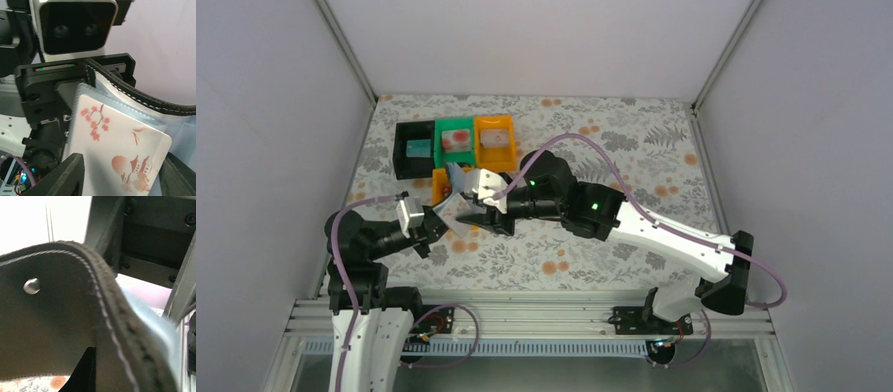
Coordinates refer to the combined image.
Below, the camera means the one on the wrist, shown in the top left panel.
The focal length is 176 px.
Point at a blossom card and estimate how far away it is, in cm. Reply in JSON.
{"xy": [121, 151], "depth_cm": 8.5}
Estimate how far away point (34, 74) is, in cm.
12.4
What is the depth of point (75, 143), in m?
0.10
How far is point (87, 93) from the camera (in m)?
0.09
